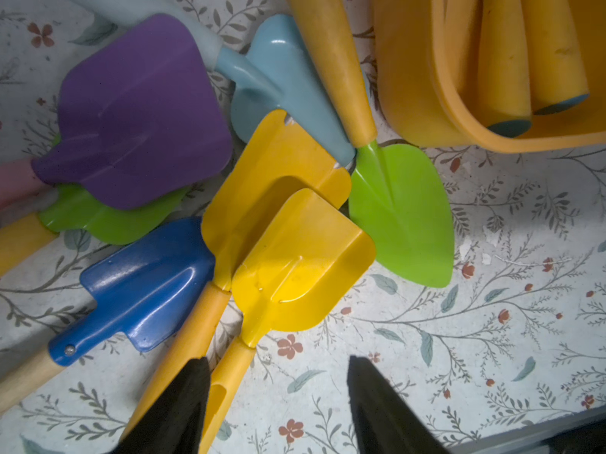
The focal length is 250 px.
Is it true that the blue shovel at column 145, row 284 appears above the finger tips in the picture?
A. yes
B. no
A
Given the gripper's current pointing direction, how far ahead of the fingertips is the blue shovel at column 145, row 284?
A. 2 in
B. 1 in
A
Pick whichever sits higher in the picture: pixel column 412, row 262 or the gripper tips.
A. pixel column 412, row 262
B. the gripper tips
A
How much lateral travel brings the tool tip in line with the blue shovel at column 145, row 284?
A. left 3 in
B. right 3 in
A
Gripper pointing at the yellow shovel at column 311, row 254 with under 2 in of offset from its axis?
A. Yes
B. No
A
